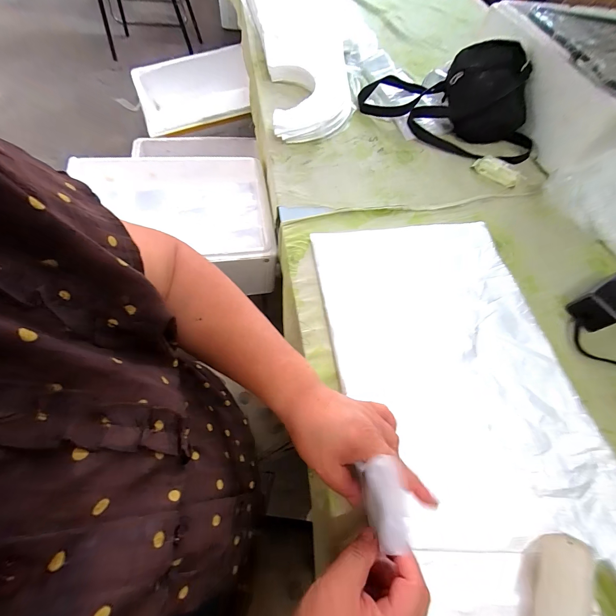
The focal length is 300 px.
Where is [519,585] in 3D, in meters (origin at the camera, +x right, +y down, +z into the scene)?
(0.207, 0.272, 0.290)

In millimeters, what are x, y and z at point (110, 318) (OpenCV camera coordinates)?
(-133, 7, 199)

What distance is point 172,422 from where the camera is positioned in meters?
0.213

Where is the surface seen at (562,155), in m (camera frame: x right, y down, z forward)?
(0.501, -0.300, 0.583)

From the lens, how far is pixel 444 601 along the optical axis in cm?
28.2

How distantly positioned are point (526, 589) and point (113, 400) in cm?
41.0

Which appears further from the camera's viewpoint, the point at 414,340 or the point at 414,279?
the point at 414,279

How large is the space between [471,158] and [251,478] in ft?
2.372

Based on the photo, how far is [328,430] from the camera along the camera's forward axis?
0.945 feet

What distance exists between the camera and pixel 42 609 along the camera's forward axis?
0.131m

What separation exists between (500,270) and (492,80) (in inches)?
16.90

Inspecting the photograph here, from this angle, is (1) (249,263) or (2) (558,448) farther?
(1) (249,263)

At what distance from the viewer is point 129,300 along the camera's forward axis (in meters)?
0.204

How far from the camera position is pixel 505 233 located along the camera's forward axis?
0.542 metres

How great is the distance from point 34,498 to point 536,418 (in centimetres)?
48.4

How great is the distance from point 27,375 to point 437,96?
857 mm

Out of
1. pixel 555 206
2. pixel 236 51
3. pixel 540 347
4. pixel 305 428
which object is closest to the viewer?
pixel 305 428

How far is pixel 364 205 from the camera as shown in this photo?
0.540m

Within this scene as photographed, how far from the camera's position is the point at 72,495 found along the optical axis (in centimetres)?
15.0

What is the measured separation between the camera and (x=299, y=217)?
52.4cm

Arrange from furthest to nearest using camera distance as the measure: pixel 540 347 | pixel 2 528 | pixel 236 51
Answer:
1. pixel 236 51
2. pixel 540 347
3. pixel 2 528

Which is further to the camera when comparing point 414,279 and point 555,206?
point 555,206

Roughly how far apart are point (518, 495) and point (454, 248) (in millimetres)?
350
